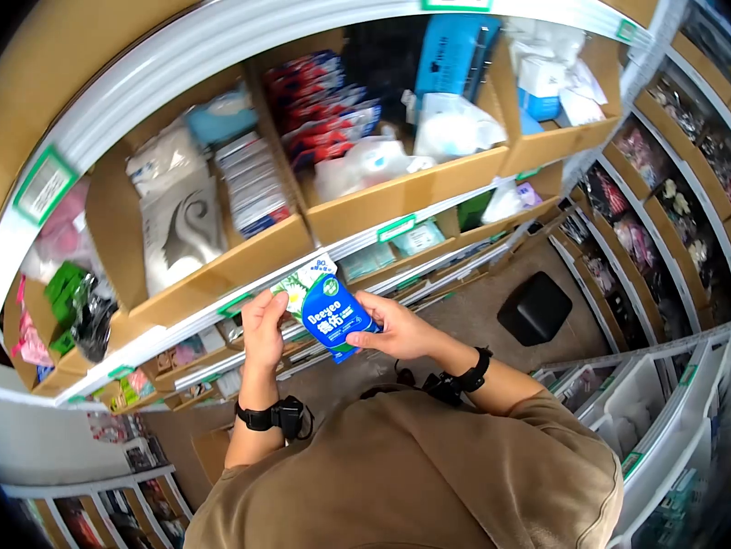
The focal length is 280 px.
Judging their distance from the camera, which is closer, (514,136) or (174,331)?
(514,136)

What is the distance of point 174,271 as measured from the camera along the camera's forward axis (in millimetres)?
355

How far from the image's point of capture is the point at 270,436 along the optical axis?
0.364 metres

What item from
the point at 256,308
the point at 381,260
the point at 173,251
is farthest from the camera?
the point at 381,260

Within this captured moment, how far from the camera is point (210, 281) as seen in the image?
34.5 cm

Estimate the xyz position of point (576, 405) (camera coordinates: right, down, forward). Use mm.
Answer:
(962, 614, 922)

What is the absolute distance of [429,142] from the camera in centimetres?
36.6

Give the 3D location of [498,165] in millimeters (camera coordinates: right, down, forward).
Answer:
(207, -172, 383)

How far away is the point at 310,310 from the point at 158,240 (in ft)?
1.004

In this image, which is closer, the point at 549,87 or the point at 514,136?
the point at 514,136

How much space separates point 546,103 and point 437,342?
54.9 cm

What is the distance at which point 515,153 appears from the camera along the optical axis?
0.368 metres

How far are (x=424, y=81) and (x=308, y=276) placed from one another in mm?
329

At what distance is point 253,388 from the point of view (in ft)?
1.134

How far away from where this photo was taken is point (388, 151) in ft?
1.191

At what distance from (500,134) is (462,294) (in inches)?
55.36

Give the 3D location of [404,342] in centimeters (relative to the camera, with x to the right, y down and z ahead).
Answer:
(5.0, 8.9, 35.7)

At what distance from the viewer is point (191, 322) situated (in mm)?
396

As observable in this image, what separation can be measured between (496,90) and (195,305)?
0.558 metres

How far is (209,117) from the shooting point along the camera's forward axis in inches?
16.82

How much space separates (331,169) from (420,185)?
0.126 m

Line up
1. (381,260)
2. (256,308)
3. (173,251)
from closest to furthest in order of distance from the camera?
(256,308)
(173,251)
(381,260)
